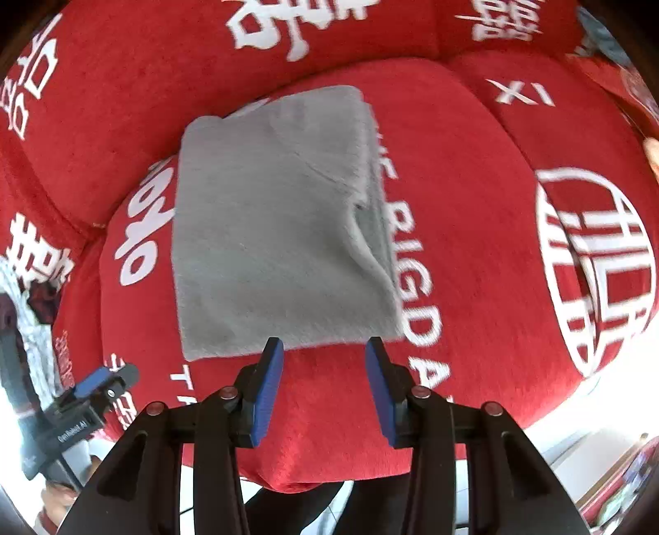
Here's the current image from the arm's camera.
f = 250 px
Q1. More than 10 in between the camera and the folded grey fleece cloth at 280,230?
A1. no

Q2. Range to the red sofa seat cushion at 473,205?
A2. 7.8 in

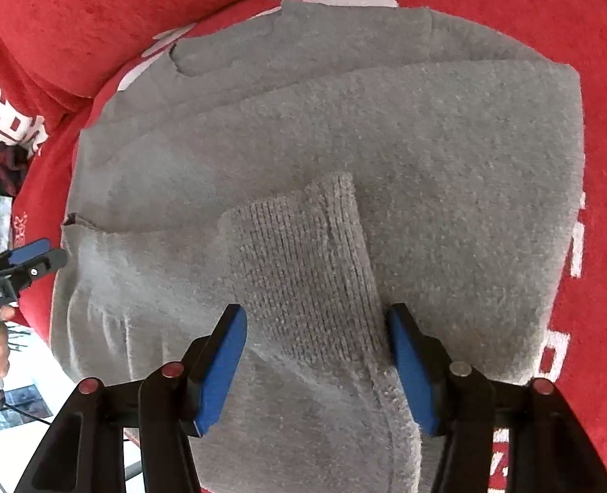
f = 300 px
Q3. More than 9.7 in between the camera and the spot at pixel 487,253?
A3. no

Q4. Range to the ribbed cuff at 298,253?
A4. 5.2 in

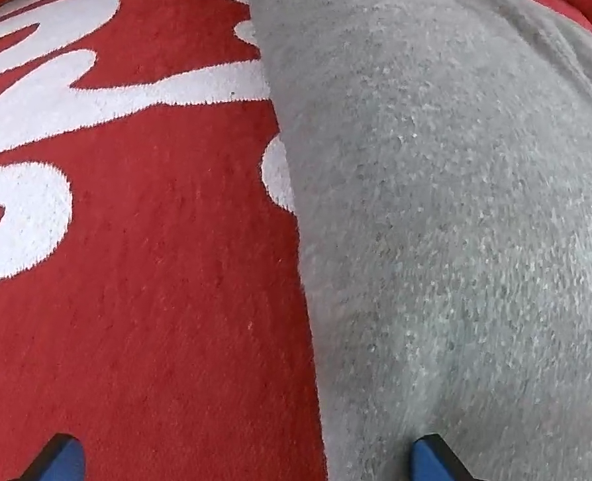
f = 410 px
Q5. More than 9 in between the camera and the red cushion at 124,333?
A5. no

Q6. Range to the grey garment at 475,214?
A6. 4.9 in

